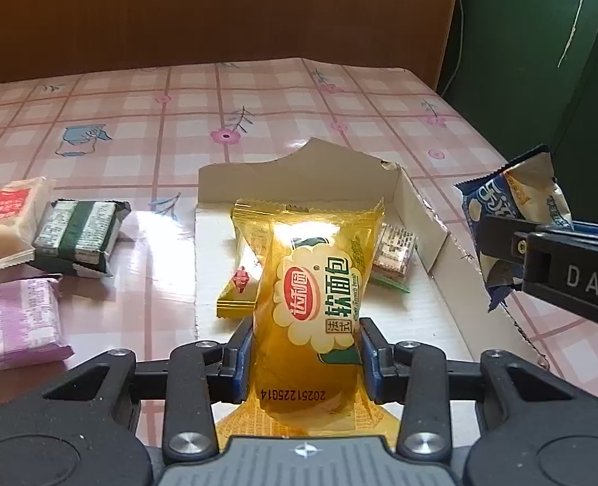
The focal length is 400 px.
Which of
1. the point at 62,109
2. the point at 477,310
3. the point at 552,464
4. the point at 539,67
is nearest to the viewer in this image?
the point at 552,464

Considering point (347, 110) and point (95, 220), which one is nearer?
point (95, 220)

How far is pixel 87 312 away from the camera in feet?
0.704

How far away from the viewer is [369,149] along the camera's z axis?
0.400 m

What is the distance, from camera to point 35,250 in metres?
0.213

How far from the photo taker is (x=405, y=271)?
0.257 m

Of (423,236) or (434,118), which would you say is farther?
(434,118)

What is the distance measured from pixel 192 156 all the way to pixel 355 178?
15.0 centimetres

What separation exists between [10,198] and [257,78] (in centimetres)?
37.6

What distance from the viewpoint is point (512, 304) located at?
10.41 inches

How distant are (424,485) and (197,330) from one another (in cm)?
18.3

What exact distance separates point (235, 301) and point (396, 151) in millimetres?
262

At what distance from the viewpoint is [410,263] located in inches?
11.09

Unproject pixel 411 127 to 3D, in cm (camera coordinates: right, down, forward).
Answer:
(13.5, -14.0, 45.9)

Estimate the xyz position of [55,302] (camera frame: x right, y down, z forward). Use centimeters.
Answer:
(-13.8, 3.4, 19.7)

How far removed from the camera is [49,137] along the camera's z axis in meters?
0.355

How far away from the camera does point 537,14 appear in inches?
30.23
